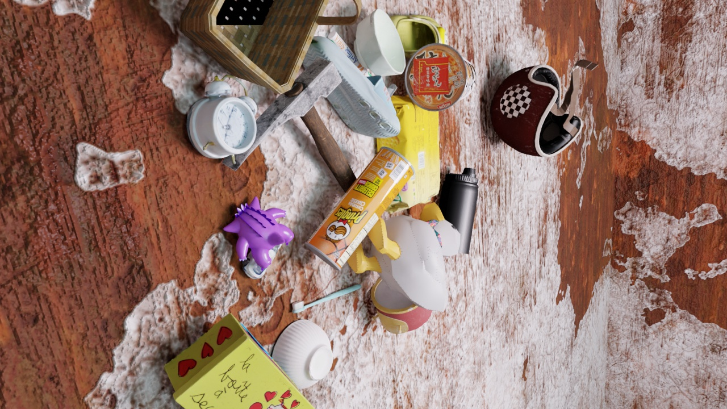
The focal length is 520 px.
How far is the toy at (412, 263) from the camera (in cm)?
100.7
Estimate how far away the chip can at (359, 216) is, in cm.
89.2
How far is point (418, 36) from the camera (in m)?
0.99
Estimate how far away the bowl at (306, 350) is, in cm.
88.8
